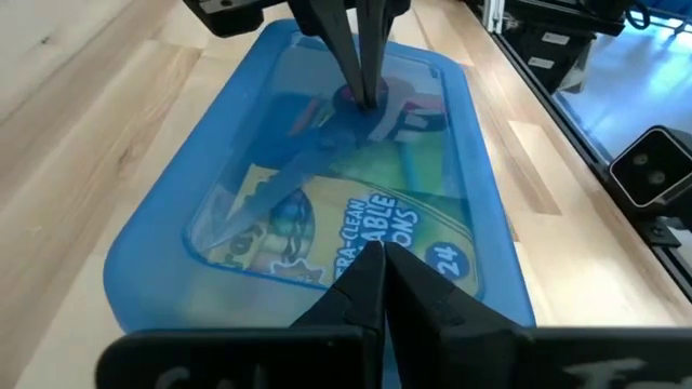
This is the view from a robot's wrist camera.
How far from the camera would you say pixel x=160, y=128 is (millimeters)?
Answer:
218mm
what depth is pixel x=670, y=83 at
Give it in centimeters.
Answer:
303cm
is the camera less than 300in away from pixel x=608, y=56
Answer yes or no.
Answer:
yes
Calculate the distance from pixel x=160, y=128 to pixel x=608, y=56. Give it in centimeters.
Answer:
410cm
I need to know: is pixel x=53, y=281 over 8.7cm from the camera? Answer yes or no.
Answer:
yes
